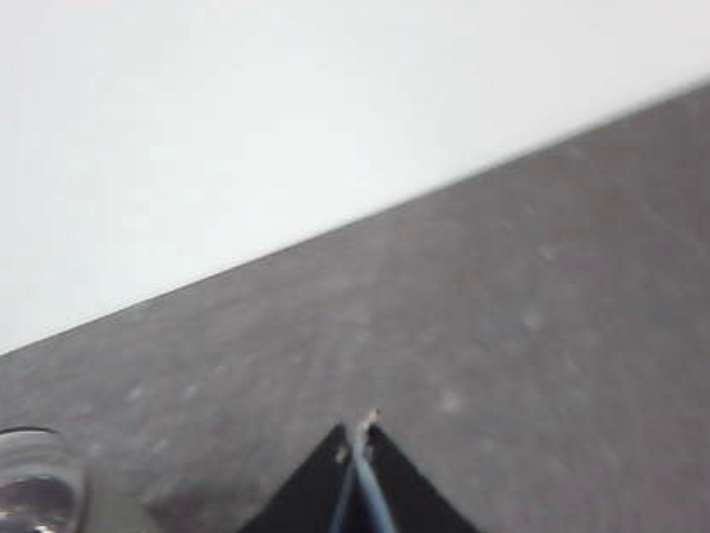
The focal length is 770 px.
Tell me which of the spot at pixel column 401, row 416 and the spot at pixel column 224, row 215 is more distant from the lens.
the spot at pixel column 224, row 215
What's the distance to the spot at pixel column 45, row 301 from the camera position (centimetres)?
~100.1 cm
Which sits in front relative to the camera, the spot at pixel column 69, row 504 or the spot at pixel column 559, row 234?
the spot at pixel column 69, row 504
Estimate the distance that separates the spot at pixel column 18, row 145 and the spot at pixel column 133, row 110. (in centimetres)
~15.0 cm
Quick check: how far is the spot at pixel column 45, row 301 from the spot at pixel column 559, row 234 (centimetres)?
~67.8 cm
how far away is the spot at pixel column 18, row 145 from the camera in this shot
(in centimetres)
~87.6 cm
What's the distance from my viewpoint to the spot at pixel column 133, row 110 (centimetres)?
~83.3 cm
